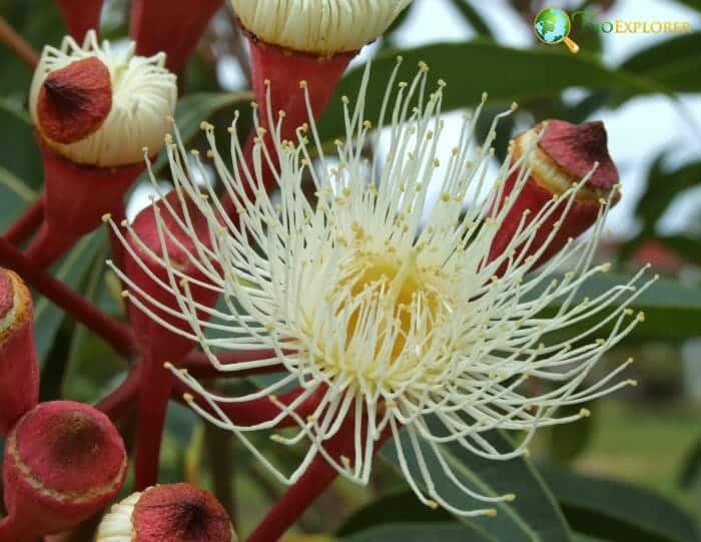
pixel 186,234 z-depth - 16.5 cm
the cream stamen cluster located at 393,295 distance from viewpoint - 17.2 cm
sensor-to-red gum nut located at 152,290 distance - 16.5 cm
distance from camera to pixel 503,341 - 17.1 cm
